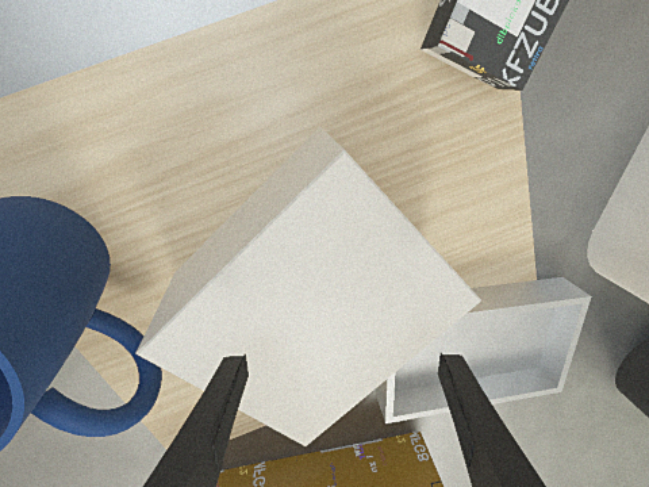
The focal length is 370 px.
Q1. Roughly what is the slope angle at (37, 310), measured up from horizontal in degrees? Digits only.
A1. 89

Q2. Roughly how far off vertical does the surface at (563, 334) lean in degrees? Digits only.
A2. 0

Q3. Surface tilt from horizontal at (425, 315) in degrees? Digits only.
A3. 0

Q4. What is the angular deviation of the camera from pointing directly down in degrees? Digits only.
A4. 25

